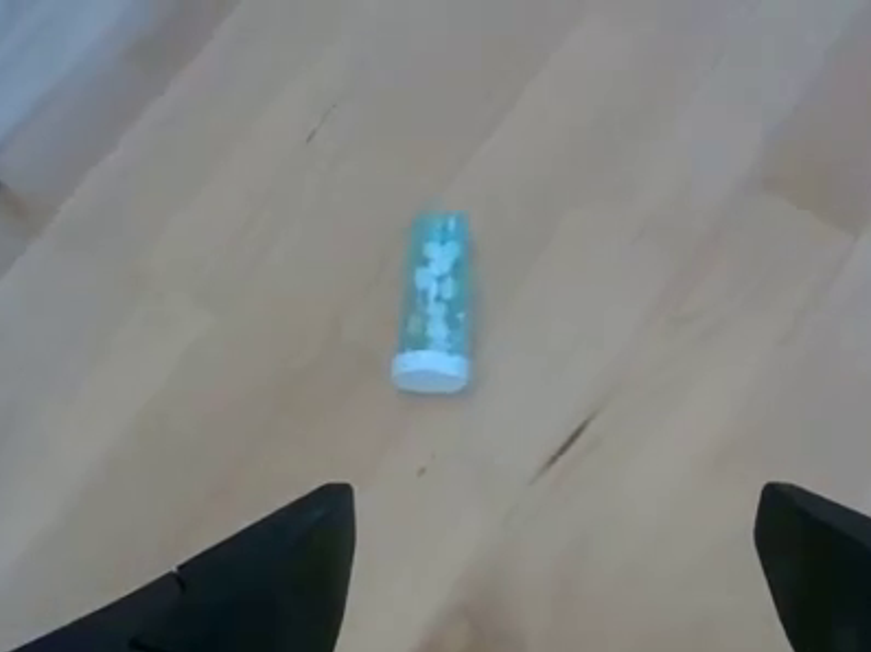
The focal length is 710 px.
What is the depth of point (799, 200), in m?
0.26
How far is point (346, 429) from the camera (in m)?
0.26
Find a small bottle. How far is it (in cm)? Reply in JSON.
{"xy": [430, 370], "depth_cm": 24.5}
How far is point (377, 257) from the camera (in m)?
0.28
